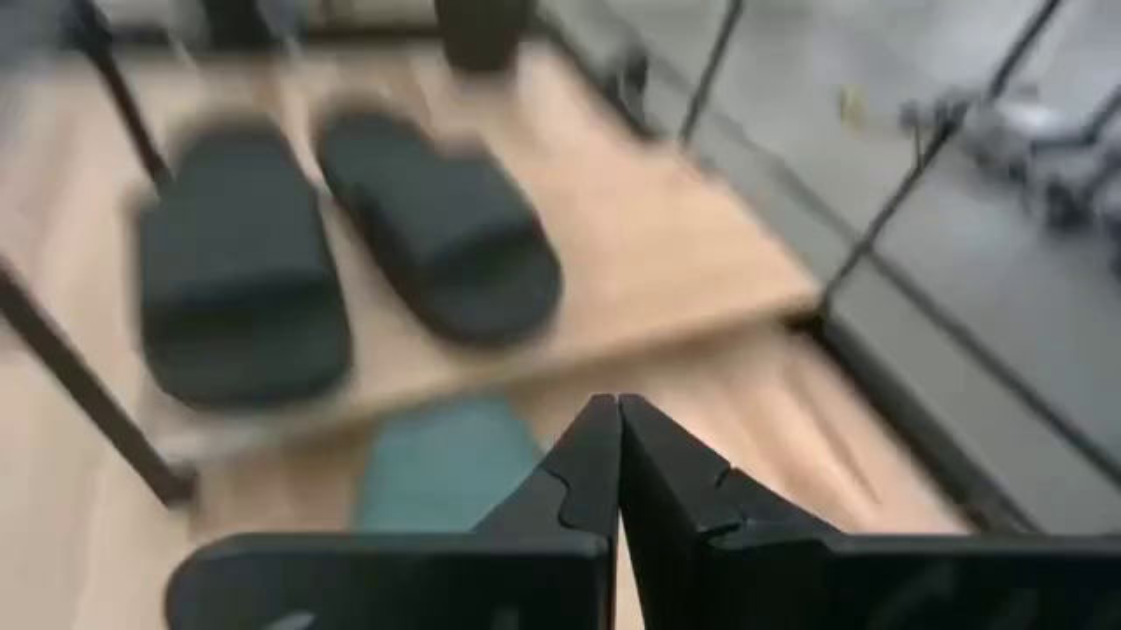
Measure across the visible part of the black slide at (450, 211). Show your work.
Real span: about 8.9 cm
Opposite edges: (375, 260), (505, 177)
Span in the image = sqrt((505 - 375)^2 + (260 - 177)^2) = 154 px
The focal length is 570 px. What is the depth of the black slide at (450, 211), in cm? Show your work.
Depth = focal length * real span / span in the image = 570 * 8.9 / 154 = 32.9 cm
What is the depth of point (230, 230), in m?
0.272
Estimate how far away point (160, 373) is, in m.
0.253
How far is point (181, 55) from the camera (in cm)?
57.2
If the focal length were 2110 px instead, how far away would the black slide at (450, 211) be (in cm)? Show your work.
Depth = focal length * real span / span in the image = 2110 * 8.9 / 154 = 121.9 cm
